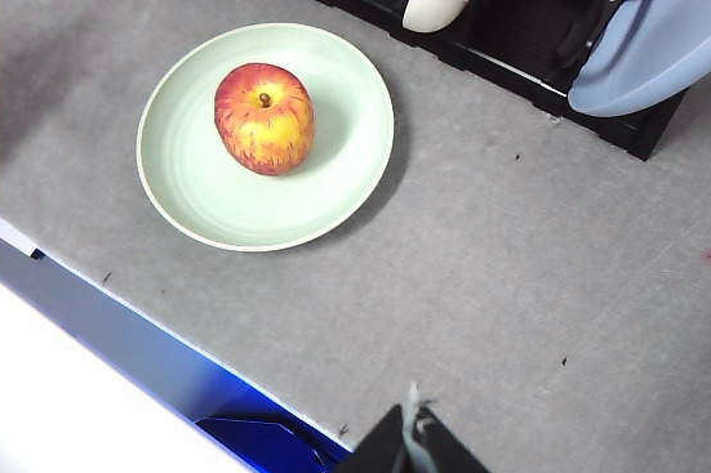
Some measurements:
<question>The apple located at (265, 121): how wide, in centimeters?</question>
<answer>6.7 centimeters</answer>
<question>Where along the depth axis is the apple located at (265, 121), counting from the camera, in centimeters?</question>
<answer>39.9 centimeters</answer>
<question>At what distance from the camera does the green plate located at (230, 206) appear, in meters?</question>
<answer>0.452 meters</answer>
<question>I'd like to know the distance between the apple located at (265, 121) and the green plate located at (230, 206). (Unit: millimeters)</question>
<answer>83 millimeters</answer>
